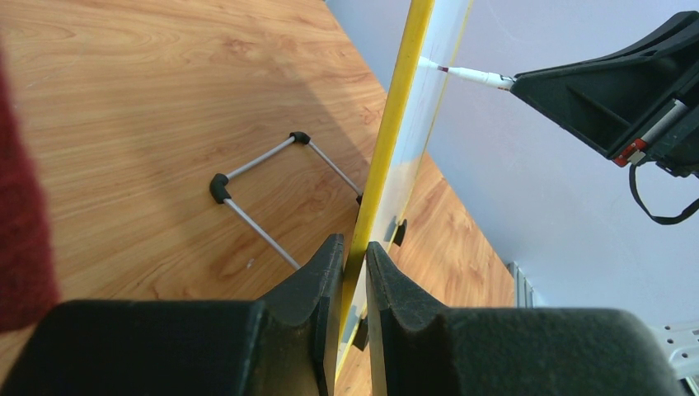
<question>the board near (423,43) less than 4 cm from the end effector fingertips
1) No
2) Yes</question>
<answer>1</answer>
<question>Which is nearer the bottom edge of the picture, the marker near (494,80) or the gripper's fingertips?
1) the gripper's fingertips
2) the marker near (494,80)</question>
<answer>1</answer>
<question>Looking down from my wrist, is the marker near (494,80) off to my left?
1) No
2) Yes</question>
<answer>1</answer>
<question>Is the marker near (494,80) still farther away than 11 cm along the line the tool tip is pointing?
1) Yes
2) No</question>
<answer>1</answer>
